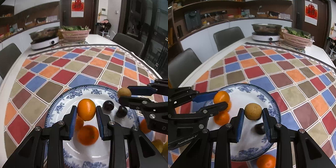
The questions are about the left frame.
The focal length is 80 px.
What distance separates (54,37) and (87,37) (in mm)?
369

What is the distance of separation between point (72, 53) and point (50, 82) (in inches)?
9.17

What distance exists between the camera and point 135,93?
0.121 metres

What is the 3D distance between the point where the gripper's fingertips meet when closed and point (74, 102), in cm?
7.0

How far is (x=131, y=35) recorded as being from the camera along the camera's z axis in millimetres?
1562

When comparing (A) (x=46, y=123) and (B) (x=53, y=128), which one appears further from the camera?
(A) (x=46, y=123)

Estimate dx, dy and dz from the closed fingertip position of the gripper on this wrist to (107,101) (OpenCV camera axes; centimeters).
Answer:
(5.1, -0.1, 4.8)

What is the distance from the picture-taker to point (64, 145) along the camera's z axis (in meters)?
0.118

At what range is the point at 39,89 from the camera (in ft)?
0.746

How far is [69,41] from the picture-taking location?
1.809 feet

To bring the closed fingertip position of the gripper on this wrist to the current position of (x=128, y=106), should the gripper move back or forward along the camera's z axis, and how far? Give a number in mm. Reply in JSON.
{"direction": "back", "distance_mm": 24}

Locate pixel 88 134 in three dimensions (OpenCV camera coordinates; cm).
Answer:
(0.7, 8.3, 11.3)

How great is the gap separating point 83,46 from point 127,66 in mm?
311

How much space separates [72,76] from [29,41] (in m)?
1.726

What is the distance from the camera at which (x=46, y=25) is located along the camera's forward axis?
1165 mm

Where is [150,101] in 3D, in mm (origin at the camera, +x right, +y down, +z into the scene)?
(86, 21, 74)

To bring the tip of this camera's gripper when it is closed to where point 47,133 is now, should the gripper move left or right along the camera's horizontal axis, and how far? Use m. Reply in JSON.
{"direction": "left", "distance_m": 0.041}

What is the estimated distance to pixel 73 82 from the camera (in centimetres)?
25.0

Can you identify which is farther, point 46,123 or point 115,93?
point 115,93

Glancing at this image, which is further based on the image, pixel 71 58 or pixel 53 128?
pixel 71 58

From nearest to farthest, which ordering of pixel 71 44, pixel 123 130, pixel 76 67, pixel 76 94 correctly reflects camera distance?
pixel 123 130 → pixel 76 94 → pixel 76 67 → pixel 71 44

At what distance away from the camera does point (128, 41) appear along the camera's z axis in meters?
0.582

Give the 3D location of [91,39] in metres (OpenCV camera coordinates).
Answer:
(0.068, -0.442, 0.693)

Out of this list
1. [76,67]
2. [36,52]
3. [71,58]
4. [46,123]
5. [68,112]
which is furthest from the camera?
[36,52]

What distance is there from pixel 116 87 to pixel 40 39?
1.950 feet

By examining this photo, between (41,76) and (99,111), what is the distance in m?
0.258

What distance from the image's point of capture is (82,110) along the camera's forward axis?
4.11 inches
